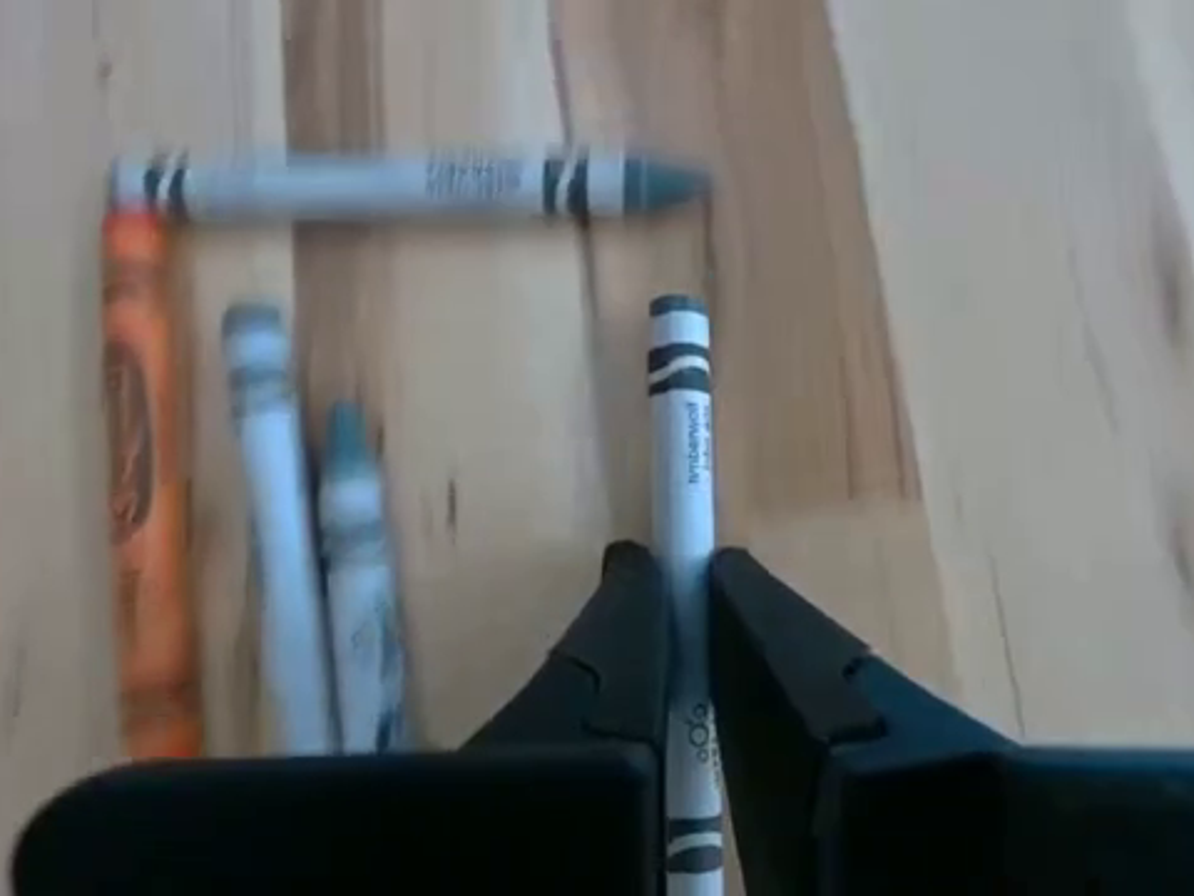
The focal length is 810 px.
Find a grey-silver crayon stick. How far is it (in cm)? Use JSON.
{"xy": [573, 182], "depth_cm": 11.6}
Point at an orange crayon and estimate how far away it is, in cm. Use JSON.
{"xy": [148, 496], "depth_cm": 11.1}
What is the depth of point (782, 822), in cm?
6.9
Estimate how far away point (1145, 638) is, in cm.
10.5
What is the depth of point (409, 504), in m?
0.114
